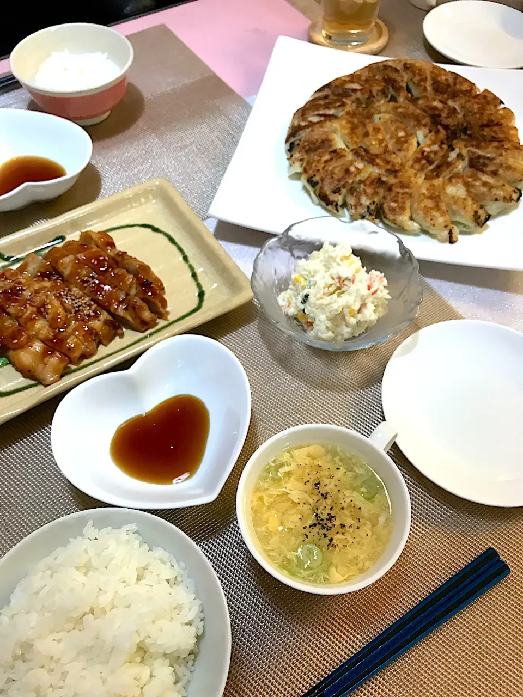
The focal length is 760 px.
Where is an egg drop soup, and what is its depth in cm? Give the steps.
Location: (321, 514)
Edge pixels: (266, 465), (375, 561)
Span in pixels = √((375 - 266)² + (561 - 465)²) = 145 px
Real span ≈ 9.3 cm
Distance from the camera = focal length × real span / span in pixels = 760 × 9.3 / 145 = 48.7 cm
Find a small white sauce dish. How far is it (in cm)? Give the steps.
Location: (139, 397)
Edge pixels: (58, 465), (246, 379)
Span in pixels = √((246 - 58)² + (465 - 379)²) = 207 px
Real span ≈ 14.6 cm
Distance from the camera = focal length × real span / span in pixels = 760 × 14.6 / 207 = 53.6 cm
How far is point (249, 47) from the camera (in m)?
0.850
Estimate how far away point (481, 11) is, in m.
0.851
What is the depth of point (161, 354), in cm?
55.8
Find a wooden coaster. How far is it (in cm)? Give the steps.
Location: (365, 47)
Edge pixels: (309, 36), (388, 40)
Span in pixels = √((388 - 309)² + (40 - 36)²) = 79 px
Real span ≈ 8.8 cm
Distance from the camera = focal length × real span / span in pixels = 760 × 8.8 / 79 = 84.7 cm
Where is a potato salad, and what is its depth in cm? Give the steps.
Location: (335, 295)
Edge pixels: (284, 291), (388, 299)
Span in pixels = √((388 - 284)² + (299 - 291)²) = 104 px
Real span ≈ 7.8 cm
Distance from the camera = focal length × real span / span in pixels = 760 × 7.8 / 104 = 57.0 cm
